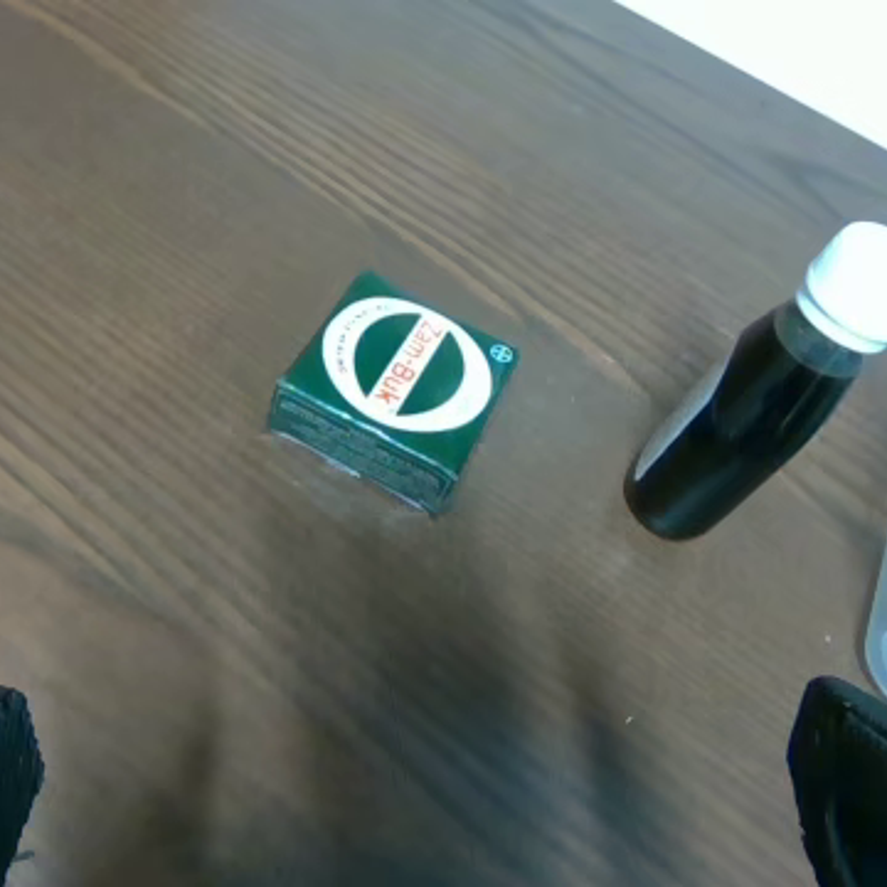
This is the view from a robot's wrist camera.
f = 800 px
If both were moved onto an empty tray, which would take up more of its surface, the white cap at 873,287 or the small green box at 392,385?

the small green box

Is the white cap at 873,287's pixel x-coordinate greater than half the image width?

yes

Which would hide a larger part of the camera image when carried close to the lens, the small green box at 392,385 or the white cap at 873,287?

the small green box

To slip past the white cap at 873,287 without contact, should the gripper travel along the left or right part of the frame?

left

